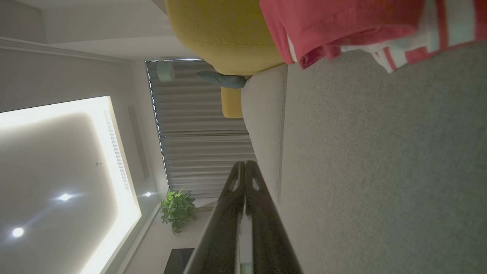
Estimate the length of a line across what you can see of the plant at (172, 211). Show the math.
Real span ≈ 71.7 cm
Endpoints: (162, 221), (190, 197)
Span in the image = √((190 - 162)² + (221 - 197)²) = 37 px
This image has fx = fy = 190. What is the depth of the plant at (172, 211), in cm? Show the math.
Depth = focal length · real span / span in the image = 190 · 71.7 / 37 = 368.2 cm
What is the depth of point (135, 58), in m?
3.085
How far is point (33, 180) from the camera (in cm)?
163.1
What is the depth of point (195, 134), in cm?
396.8
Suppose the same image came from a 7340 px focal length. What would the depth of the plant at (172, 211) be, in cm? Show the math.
Depth = focal length · real span / span in the image = 7340 · 71.7 / 37 = 14223.7 cm
